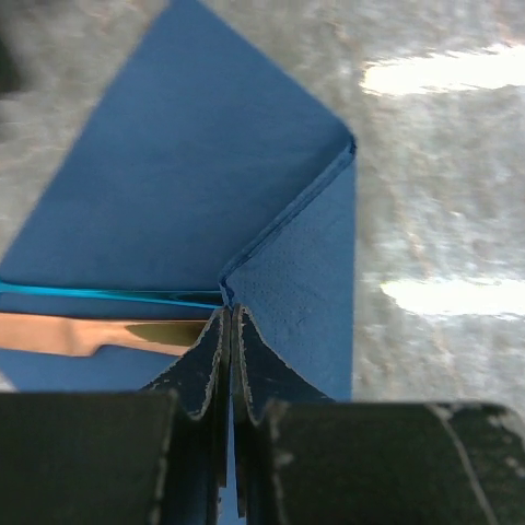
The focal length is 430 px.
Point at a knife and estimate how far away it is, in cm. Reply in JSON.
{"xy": [45, 334], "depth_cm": 20.9}
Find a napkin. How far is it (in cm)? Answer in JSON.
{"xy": [205, 177], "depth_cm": 17.8}
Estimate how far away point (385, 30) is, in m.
0.155
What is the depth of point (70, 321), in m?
0.203
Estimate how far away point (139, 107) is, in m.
0.180
